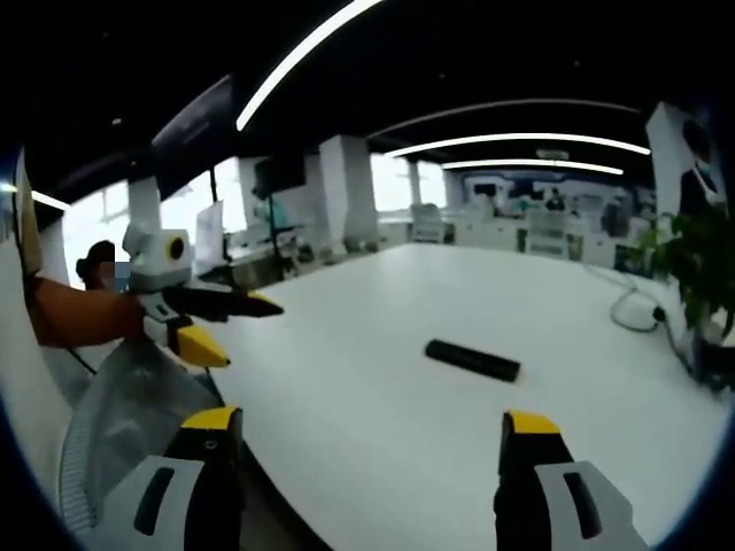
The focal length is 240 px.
How far back from the lens is the surface at (533,202)?
That's 123.5 inches.

Estimate the depth separation of the surface at (417,193) relative to the surface at (370,152).
I'd say 28.0 inches.

From where this photo was taken, how far away is the surface at (223,346)?
About 17.4 inches from the camera.

What's the range from the camera to the surface at (448,320)?
I'd estimate 18.2 inches.

What's the camera's distance to the surface at (448,388)?
Looks like 11.3 inches.

